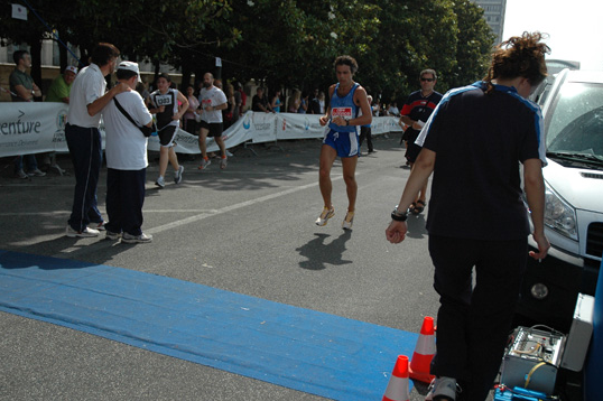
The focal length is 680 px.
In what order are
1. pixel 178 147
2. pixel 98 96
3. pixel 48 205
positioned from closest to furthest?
pixel 98 96 → pixel 48 205 → pixel 178 147

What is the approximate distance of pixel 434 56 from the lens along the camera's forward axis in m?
42.7

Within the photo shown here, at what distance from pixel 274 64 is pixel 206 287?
1676 cm

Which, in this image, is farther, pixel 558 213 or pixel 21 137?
pixel 21 137

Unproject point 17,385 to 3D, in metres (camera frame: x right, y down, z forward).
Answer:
(-1.47, 0.96, 3.52)

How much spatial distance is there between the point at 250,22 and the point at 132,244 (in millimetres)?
13106

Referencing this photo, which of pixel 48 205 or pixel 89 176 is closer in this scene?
pixel 89 176

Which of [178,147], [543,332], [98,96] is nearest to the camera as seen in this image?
[543,332]

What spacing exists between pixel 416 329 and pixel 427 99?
524 centimetres

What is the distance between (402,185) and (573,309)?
9.23 metres

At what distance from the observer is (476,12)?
61.1 m

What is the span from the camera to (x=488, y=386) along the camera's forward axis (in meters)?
3.45

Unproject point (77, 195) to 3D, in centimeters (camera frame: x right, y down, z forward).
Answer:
(-228, -5, 695)

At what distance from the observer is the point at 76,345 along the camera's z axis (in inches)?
161

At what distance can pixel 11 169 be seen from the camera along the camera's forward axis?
1192 centimetres

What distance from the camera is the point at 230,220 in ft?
27.6

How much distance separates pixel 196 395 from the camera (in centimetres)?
356

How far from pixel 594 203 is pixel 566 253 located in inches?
14.8

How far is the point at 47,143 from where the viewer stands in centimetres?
1154

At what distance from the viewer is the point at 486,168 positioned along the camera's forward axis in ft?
11.1

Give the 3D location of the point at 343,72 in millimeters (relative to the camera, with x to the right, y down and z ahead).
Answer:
(492, -1505, 8039)

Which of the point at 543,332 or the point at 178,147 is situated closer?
the point at 543,332

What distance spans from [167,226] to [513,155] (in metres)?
5.11
